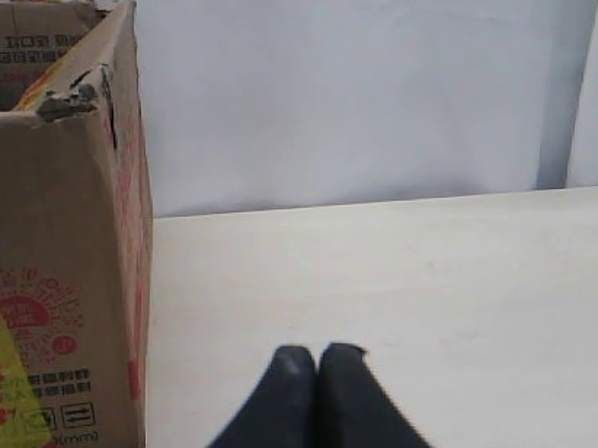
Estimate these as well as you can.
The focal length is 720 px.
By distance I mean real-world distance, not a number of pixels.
Distance between the point at 537,137 and the point at 565,226 please
Round it. Spell it out. -> Twelve centimetres
Tell me the distance from the viewpoint to the point at 331,220. Round it. Spell it out. -> Sixty-four centimetres
Depth reading at the point at 61,131? Round it. Spell it out. -> Twenty-eight centimetres
Find the real distance, not the image one, between the point at 61,131 and the point at 534,214. Round it. Spell it out. -> Forty-seven centimetres
